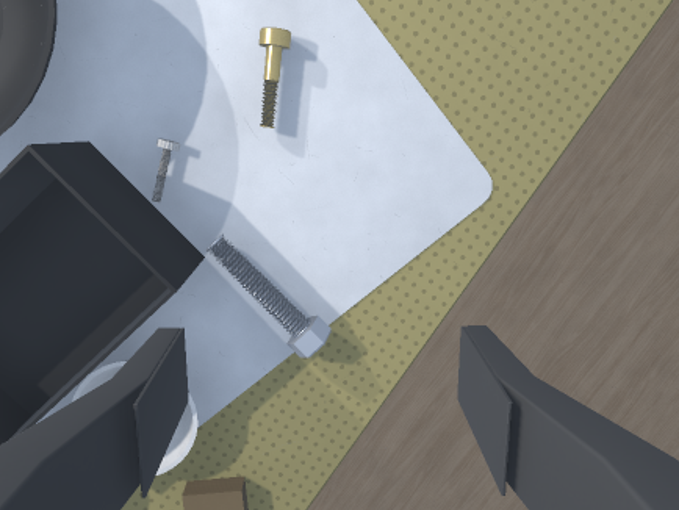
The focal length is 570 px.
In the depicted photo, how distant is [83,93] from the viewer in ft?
1.15

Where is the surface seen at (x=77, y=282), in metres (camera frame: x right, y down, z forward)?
(-0.173, 0.018, 0.374)

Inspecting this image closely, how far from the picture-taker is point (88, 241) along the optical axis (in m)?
0.37

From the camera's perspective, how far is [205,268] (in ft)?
1.24

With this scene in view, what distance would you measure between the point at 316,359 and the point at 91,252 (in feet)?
0.54

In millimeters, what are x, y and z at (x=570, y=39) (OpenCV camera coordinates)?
(145, -136, 360)

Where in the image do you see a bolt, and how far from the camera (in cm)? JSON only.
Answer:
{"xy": [274, 301], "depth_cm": 36.9}

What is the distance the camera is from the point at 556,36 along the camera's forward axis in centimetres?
35.9

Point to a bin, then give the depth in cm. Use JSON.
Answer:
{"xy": [13, 304], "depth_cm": 37.5}

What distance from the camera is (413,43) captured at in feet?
1.17

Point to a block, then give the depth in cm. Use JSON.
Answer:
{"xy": [216, 507], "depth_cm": 40.0}

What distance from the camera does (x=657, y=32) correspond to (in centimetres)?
95.0

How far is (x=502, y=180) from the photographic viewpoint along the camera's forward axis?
377 millimetres

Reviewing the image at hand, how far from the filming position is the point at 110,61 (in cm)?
34.8
